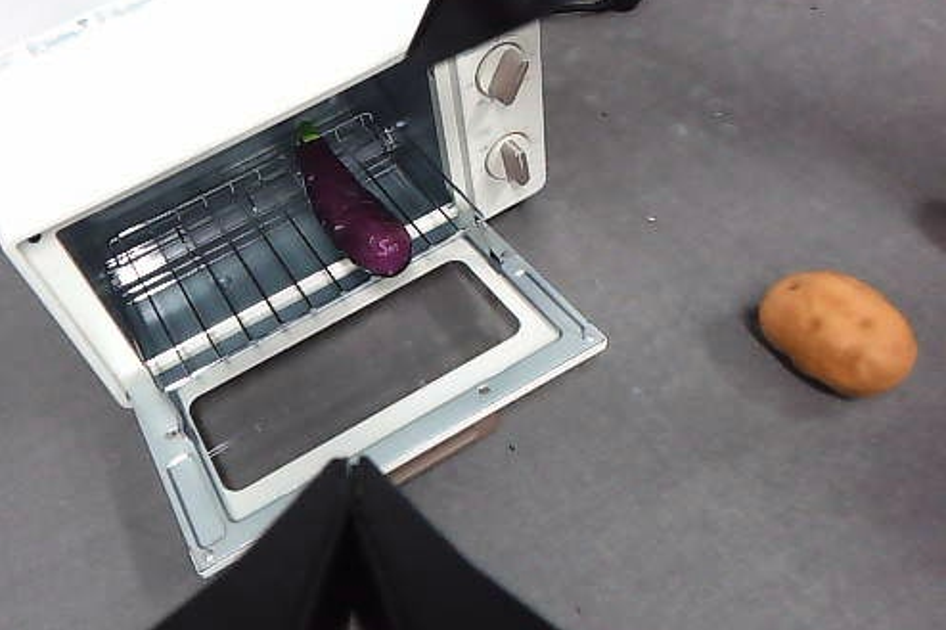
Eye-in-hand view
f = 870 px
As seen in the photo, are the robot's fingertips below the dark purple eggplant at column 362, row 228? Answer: yes
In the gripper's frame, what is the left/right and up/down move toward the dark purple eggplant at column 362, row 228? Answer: 1cm to the right, 8cm down
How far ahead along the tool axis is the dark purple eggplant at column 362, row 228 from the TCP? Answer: approx. 44cm
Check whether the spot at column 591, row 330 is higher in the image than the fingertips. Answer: yes
